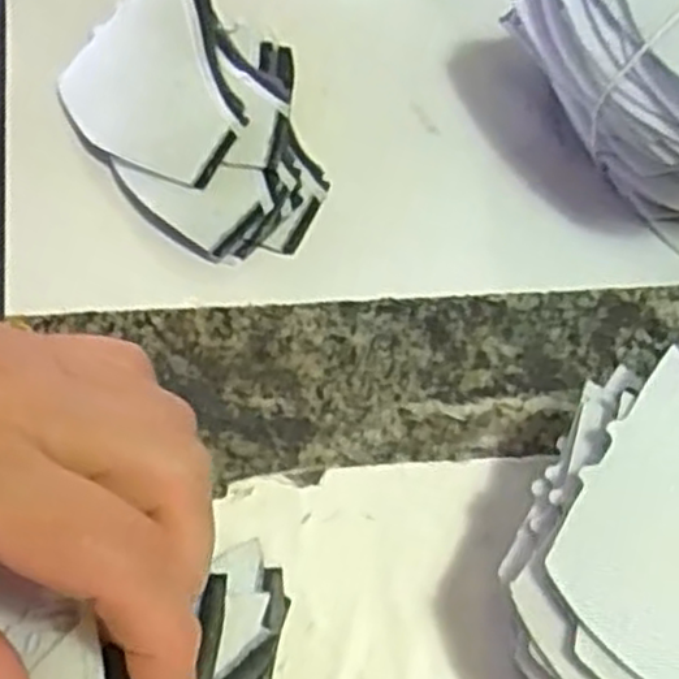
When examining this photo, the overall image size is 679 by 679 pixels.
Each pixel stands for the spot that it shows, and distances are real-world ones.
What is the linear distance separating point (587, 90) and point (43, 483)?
0.210 meters

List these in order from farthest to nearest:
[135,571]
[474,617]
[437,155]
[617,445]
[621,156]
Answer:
1. [437,155]
2. [621,156]
3. [474,617]
4. [617,445]
5. [135,571]

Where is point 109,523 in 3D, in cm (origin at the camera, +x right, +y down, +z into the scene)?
(-4.8, 3.9, 19.5)

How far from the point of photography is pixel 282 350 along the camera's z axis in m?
0.283

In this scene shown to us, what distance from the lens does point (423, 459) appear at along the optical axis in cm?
27.0

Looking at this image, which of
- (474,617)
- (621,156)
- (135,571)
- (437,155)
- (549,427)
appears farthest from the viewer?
(437,155)

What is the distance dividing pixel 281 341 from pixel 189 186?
77mm

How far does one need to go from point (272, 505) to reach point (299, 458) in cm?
1.6

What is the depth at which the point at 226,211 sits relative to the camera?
32.4 centimetres

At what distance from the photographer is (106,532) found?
7.58 inches

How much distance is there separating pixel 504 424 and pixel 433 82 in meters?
0.156

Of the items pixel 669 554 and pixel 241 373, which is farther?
pixel 241 373

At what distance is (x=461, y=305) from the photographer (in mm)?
292

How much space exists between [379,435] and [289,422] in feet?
0.088

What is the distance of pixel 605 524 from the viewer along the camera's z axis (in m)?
0.213

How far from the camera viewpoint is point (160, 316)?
0.939ft

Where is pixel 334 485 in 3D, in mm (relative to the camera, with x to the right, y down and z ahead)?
(-1, 42, 265)

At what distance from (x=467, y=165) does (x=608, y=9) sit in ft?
0.254

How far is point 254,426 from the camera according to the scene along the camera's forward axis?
0.896ft

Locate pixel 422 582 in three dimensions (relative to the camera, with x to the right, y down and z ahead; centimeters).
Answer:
(2.3, 6.7, 25.2)

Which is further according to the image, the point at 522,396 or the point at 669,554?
the point at 522,396

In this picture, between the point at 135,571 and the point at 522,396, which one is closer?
the point at 135,571

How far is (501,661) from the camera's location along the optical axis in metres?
0.244
